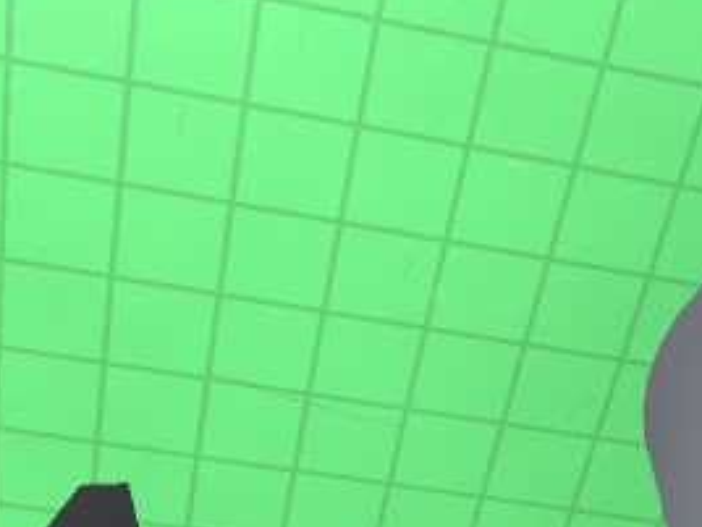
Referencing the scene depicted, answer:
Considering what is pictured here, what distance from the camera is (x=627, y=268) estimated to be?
0.157m

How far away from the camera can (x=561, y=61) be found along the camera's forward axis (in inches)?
5.54

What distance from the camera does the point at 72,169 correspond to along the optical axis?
0.515ft

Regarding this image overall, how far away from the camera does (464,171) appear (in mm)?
151
